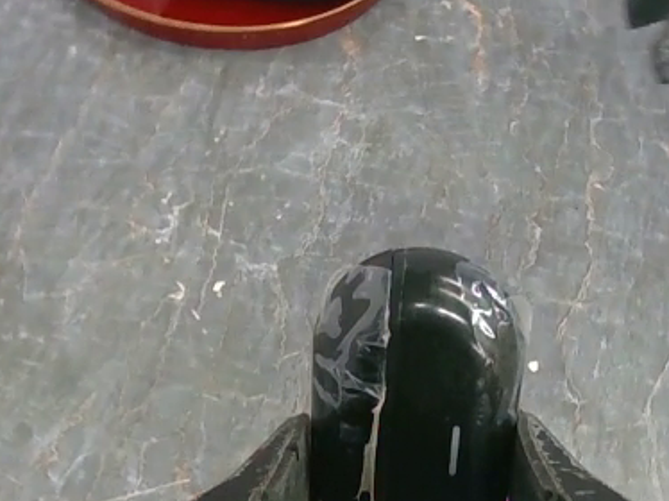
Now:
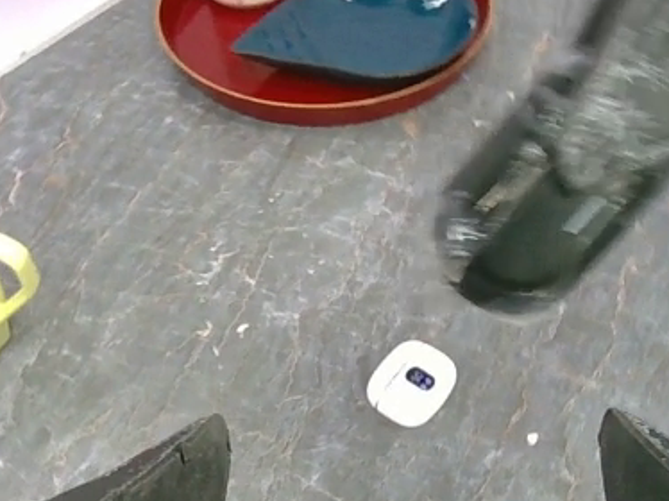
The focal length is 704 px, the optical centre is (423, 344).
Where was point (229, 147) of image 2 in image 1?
[154, 80]
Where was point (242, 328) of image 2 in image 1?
[218, 286]
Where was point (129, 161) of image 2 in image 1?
[39, 104]
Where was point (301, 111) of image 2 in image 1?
[231, 35]
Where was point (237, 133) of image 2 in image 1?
[158, 62]
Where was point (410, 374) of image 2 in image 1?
hidden
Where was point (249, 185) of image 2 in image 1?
[187, 123]
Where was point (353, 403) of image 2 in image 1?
hidden
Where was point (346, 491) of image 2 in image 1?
hidden
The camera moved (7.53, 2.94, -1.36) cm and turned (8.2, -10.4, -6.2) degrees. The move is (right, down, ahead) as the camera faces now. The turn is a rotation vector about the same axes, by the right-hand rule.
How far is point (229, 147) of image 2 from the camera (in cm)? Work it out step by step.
Same point in image 1: (154, 80)
Lens distortion: small
Corrected for the turn = (154, 80) rotated by (-8.2, 10.4, 6.2) degrees = (322, 181)
Shift in x = 322 - 229 = 93 px
Pixels from centre = 322 - 423 = -101 px
Depth = (focal length * move right - pixels from centre * move ahead) / shift = (704 * 7.53 - (-101) * (-1.36)) / 93 = (5301.12 - 137.36) / 93 = 5163.76 / 93 = 55.5 cm
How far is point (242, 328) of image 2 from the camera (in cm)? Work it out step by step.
Same point in image 1: (218, 286)
Lens distortion: small
Corrected for the turn = (218, 286) rotated by (-8.2, 10.4, 6.2) degrees = (353, 373)
Shift in x = 353 - 242 = 111 px
Pixels from centre = 353 - 423 = -70 px
Depth = (focal length * move right - pixels from centre * move ahead) / shift = (704 * 7.53 - (-70) * (-1.36)) / 111 = (5301.12 - 95.2) / 111 = 5205.92 / 111 = 46.9 cm
